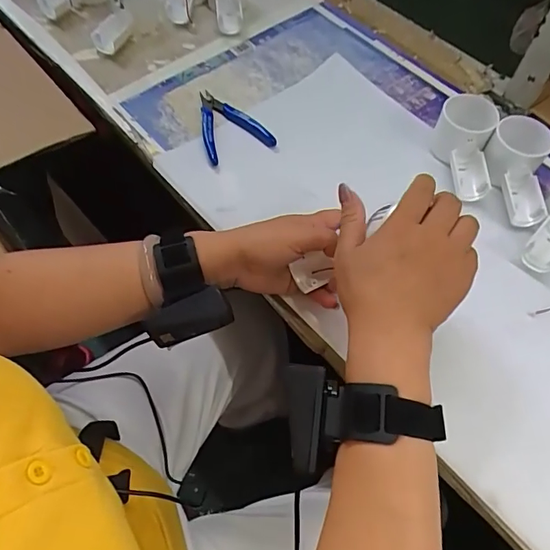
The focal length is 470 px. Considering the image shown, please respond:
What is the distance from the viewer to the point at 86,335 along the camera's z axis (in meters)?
0.40

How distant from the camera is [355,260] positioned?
0.34 metres

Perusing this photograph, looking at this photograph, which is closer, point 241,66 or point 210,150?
point 210,150

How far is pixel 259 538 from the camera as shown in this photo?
49.8cm

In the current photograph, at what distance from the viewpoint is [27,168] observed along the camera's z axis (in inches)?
45.17

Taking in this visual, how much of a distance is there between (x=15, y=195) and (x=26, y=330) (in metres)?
1.02

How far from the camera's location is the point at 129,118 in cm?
54.2

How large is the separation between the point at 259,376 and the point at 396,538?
449mm

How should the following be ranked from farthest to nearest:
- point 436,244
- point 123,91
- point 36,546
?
point 123,91 > point 436,244 > point 36,546

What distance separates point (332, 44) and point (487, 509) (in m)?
0.56

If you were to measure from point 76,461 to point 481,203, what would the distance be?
0.44 metres

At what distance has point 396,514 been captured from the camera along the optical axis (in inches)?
10.37

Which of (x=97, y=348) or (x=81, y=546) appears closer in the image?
(x=81, y=546)

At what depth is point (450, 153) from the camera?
1.686 feet

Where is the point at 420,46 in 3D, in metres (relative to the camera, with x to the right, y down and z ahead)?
(0.217, -0.342, 0.698)

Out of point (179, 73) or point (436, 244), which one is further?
point (179, 73)

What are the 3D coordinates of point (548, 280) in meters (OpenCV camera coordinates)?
(0.269, 0.006, 0.457)

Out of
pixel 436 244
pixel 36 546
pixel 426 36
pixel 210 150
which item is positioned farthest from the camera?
pixel 426 36

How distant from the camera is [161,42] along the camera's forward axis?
0.65 m

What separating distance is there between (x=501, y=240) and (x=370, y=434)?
296 millimetres

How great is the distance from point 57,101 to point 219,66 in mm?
204

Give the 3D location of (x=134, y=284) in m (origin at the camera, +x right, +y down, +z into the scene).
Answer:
(-0.119, 0.008, 0.395)

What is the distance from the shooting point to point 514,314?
1.433 feet
